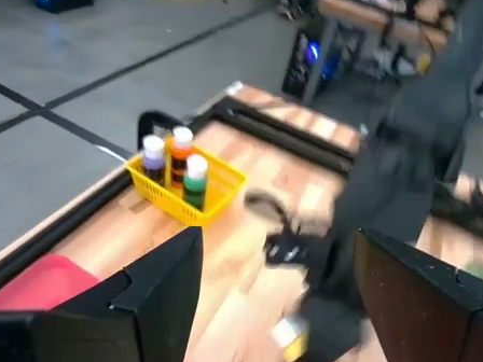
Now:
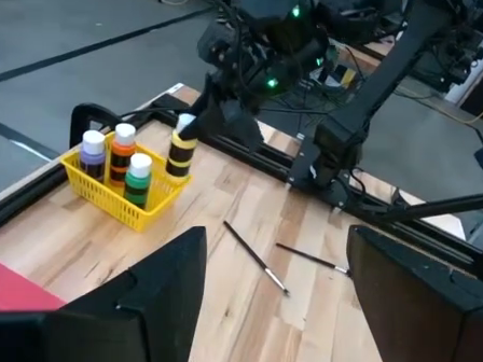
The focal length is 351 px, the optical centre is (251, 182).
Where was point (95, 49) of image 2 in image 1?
[165, 54]
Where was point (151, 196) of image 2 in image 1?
[208, 198]
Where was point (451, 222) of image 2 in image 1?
out of view
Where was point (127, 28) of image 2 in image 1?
[194, 32]
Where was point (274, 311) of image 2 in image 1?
hidden
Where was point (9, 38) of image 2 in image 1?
[92, 52]
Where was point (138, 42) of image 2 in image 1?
[205, 44]
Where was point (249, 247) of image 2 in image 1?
hidden
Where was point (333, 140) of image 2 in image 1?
[399, 133]
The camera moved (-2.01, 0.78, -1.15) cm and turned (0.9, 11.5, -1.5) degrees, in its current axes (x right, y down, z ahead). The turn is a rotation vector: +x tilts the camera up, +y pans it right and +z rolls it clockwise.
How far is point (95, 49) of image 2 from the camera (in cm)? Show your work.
Match in image 1: (165, 54)
Lens distortion: small
Without the rotation = (165, 54) rotated by (-0.9, -11.5, 1.5) degrees = (90, 48)
Disparity in x = 90 - 95 = -5 px, too small to triangulate
Depth: about 271.8 cm
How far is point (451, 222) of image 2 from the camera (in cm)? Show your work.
Match in image 1: out of view, so can't triangulate
Depth: about 79.7 cm
